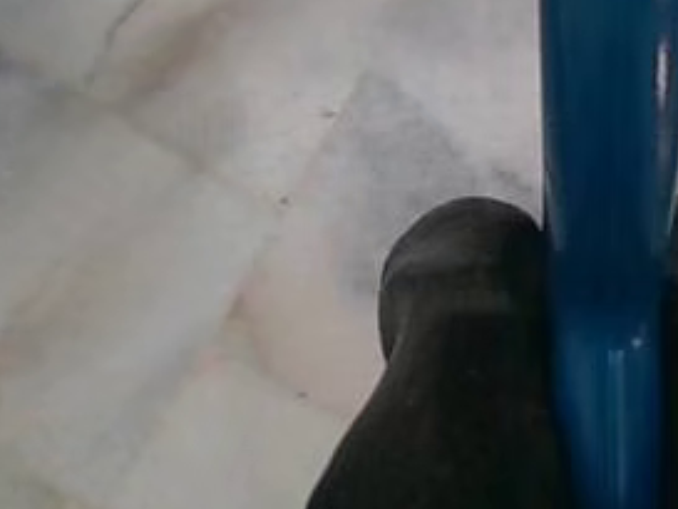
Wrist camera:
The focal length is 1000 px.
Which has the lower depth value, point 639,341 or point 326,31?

point 639,341

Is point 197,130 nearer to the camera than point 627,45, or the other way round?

point 627,45

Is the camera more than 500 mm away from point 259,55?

yes

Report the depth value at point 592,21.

66 mm

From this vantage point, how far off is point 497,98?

768 mm

